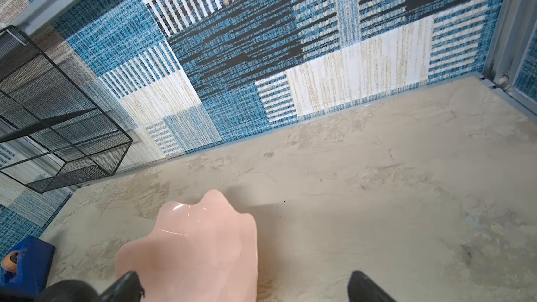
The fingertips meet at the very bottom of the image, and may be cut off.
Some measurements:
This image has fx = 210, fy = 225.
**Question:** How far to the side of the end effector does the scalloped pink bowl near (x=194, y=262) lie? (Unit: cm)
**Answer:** Left: 8.6cm

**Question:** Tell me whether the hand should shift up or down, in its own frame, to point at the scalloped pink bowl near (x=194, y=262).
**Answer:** Down

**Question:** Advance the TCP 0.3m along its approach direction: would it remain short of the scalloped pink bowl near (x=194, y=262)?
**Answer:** No

